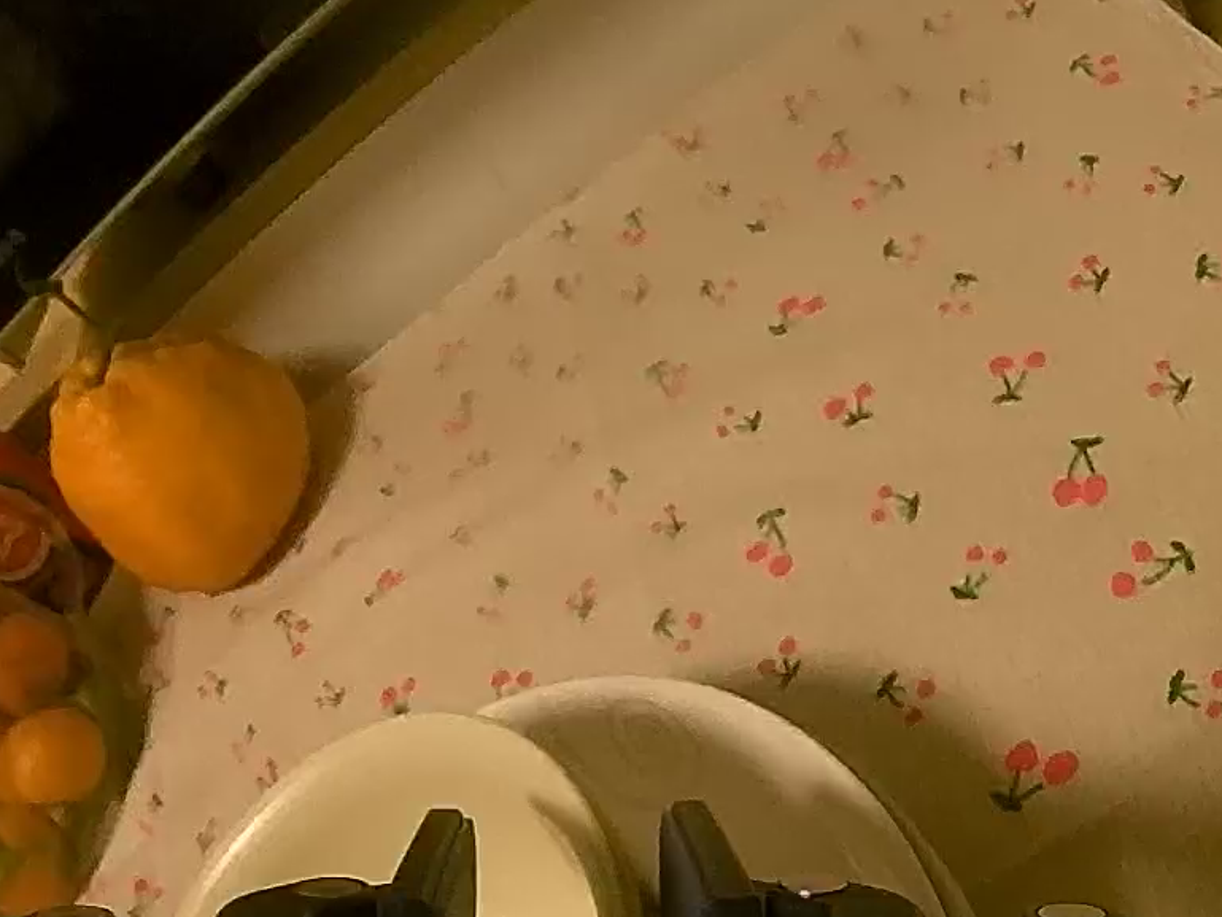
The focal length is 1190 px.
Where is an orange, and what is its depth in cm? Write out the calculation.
Location: (175, 447)
Edge pixels: (179, 342), (179, 590)
Size in the image = 590 − 342 = 248 px
Actual size ≈ 8.8 cm
Distance = focal length × actual size ÷ size in the image = 1190 × 8.8 ÷ 248 = 42.2 cm
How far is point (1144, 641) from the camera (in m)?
0.20
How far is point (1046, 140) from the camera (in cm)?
28.6
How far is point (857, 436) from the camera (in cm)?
28.0
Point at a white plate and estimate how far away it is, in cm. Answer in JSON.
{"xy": [801, 798], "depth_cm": 16.3}
